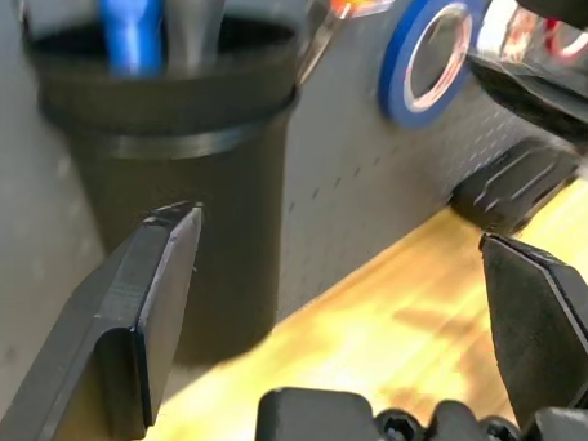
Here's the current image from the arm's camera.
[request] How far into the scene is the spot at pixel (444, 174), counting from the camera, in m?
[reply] 0.522
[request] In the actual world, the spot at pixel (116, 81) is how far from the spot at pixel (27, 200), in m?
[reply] 0.125
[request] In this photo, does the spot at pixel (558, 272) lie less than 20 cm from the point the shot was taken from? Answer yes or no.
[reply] yes
